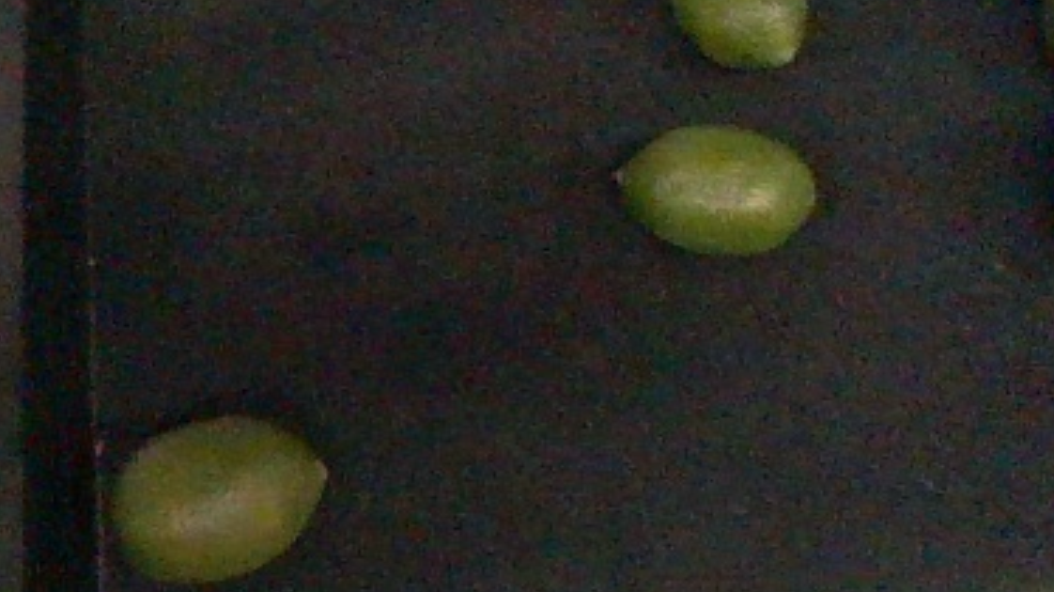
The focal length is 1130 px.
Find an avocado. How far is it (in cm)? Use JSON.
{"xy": [218, 500], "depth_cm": 42.6}
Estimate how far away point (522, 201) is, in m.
0.53
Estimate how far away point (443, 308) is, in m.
0.51
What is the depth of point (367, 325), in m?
0.52
